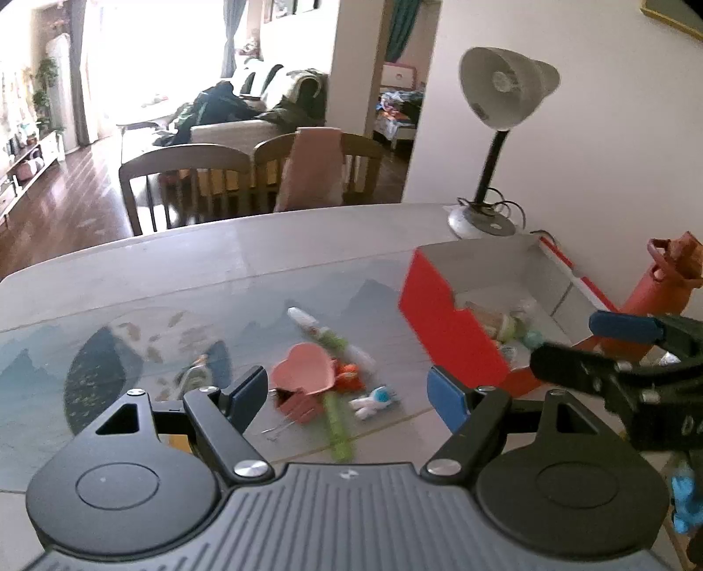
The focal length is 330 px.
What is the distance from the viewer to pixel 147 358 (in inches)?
13.89

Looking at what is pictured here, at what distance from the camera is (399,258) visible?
562 millimetres

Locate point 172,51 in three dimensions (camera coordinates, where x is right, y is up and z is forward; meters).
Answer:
(-2.293, 3.148, 2.955)

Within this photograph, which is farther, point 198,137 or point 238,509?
point 198,137

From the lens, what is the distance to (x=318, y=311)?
0.449 metres

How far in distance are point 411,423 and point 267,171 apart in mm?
893

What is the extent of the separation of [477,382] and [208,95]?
2191 millimetres

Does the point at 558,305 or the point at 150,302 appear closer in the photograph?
the point at 150,302

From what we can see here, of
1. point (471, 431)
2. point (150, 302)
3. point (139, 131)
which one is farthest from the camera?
point (139, 131)

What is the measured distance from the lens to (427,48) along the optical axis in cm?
378.8

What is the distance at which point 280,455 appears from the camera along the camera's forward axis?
0.970 ft

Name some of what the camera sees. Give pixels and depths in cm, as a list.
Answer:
- box (448, 334): 36.5 cm

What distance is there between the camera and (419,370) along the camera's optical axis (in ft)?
1.295

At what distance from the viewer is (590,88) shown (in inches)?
18.74

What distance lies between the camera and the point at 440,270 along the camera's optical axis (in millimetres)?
449

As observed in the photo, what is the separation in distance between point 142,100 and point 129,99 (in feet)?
1.812

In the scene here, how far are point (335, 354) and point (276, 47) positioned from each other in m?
3.522

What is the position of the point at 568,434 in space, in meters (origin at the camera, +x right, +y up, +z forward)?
(0.054, -0.035, 0.062)
